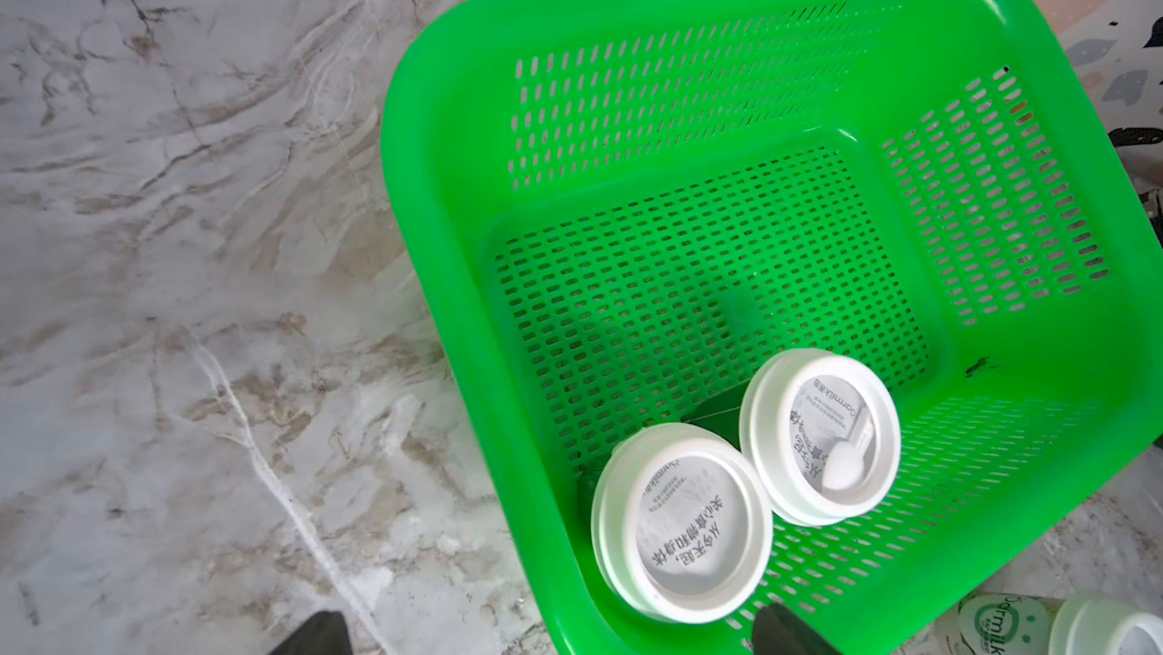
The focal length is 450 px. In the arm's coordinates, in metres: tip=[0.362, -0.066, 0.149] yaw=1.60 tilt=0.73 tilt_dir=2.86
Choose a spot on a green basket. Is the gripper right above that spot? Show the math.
Green basket: at (709, 166)
Going straight down, the gripper lands at: (478, 546)
Offset right in the image ≈ 0.141 m
Offset up in the image ≈ 0.217 m
Image right, in the arm's axes = (cos(yaw), sin(yaw)) = (cos(1.60), sin(1.60)) = (-0.029, 1.000)
Image up, in the arm's axes = (-sin(yaw), cos(yaw)) = (-1.000, -0.029)
Move = offset right * image right + offset up * image up = 0.141 * (-0.029, 1.000) + 0.217 * (-1.000, -0.029) = (-0.221, 0.135) m
Target = tip + move = (0.362, -0.066) + (-0.221, 0.135) = (0.141, 0.069) m
Distance to move = sqrt((-0.221)^2 + 0.135^2) = 0.259 m
Lined up (within 0.02 m)? 0.259 >= 0.02, so no
